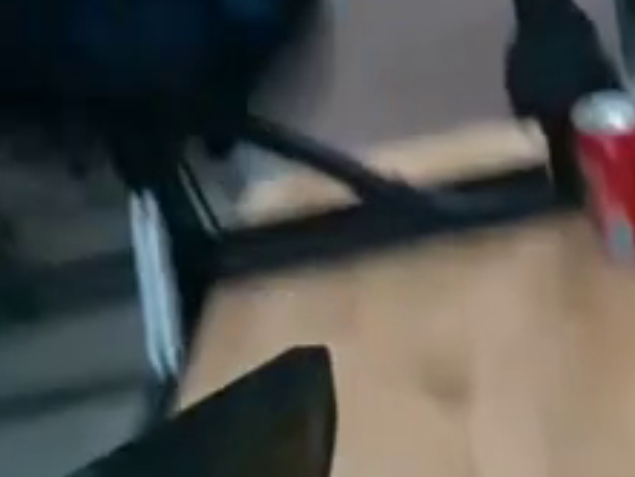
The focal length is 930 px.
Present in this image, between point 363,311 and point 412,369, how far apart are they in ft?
0.298

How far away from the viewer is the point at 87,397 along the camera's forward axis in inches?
84.89

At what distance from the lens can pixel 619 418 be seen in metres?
0.594

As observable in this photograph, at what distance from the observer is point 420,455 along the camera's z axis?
2.073ft

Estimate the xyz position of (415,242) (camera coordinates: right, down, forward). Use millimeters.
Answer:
(89, 4, 840)

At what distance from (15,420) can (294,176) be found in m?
1.412

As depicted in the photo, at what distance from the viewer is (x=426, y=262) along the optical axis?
0.809m

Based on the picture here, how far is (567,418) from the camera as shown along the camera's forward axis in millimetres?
611

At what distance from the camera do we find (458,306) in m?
0.747

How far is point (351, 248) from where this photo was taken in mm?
863

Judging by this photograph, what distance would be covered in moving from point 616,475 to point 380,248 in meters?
0.345

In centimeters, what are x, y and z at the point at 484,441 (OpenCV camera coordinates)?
(11.2, 13.6, 62.1)

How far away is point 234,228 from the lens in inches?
36.08

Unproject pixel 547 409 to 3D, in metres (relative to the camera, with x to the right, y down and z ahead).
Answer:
(0.156, 0.117, 0.624)

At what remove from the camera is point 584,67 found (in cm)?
72.7
